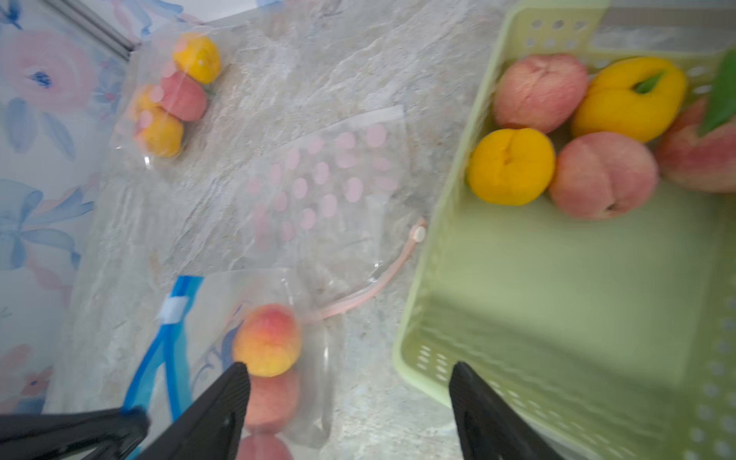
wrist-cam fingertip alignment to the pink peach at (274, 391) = 2.8 inches left, 5.5 inches down.
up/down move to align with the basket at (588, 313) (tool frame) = 3.0 inches down.
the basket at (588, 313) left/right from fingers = 8.3 inches right.
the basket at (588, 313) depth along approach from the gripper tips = 4.5 inches.
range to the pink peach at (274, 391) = 9.3 inches.
